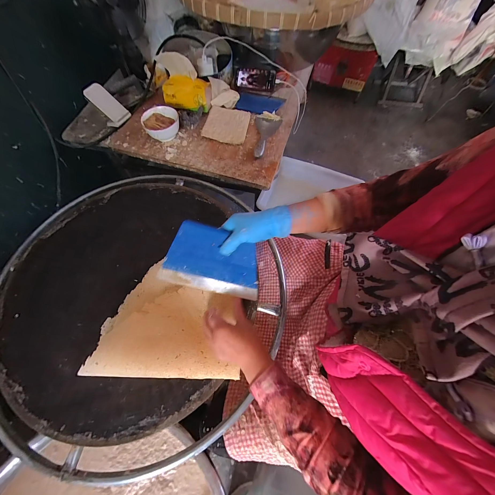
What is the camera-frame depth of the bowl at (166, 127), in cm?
70.7
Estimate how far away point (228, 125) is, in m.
0.738
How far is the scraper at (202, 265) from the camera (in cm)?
40.7
